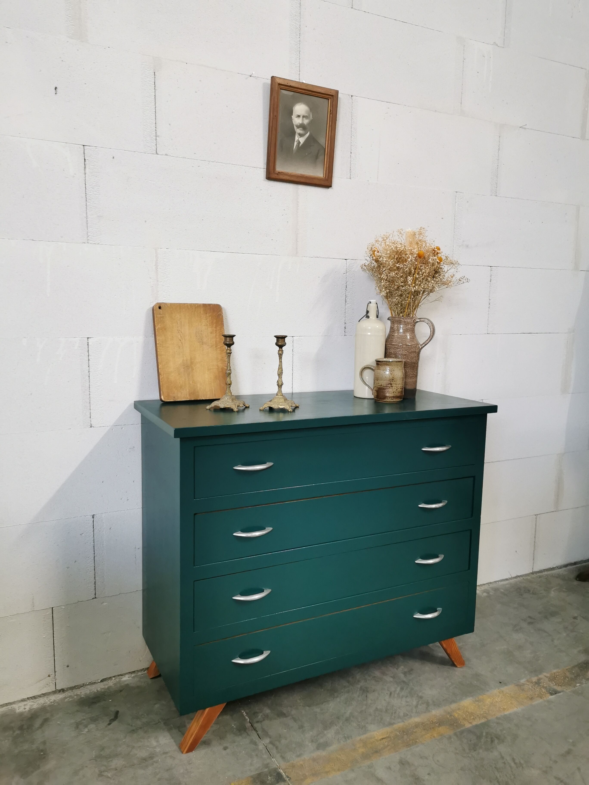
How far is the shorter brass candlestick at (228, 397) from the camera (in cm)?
163.4
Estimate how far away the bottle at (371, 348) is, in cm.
189.1
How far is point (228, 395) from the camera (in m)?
1.591
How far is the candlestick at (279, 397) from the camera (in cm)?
164.8
